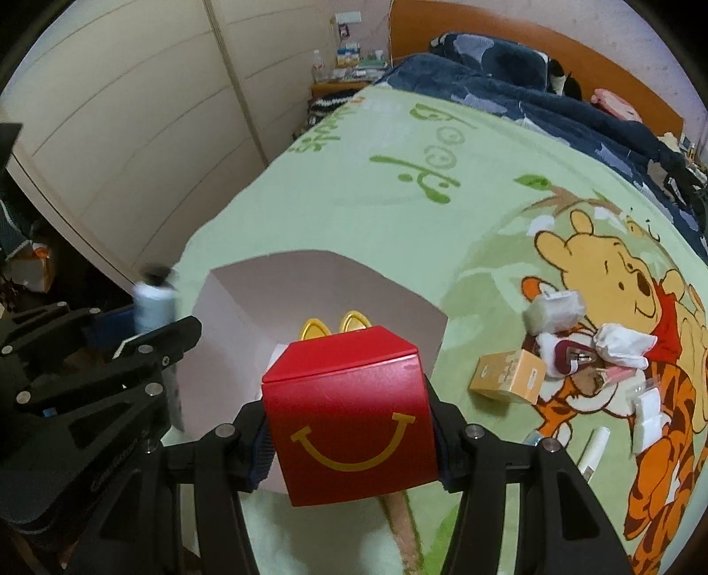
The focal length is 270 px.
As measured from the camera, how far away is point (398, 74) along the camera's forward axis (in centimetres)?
81.2

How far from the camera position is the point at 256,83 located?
88.6cm

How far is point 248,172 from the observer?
1.14 metres

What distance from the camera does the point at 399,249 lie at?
395 millimetres

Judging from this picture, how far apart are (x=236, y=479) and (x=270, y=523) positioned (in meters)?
0.28

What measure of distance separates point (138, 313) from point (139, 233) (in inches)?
37.17

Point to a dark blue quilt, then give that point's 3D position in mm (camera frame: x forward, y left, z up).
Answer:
[508,97], at (709, -647, 839)

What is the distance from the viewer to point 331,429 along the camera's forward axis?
0.08 meters

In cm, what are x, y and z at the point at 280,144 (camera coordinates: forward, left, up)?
(123.0, 35.9, 85.0)

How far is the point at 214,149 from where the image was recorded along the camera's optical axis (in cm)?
90.7

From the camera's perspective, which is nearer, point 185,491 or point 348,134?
point 185,491

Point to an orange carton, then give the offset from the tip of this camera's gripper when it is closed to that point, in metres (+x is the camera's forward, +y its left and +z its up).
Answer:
(508,376), offset (0.101, -0.158, -0.034)

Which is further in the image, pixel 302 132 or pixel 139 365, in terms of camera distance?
pixel 302 132

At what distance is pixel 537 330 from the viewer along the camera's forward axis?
30.0 cm

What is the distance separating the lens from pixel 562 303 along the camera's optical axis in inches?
10.80

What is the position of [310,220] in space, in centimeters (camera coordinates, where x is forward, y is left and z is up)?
(43.9, 6.4, 14.3)

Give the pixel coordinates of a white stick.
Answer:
(593,447)

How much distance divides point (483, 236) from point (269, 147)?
3.991ft

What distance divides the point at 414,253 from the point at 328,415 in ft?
1.14

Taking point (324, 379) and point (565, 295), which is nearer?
point (324, 379)
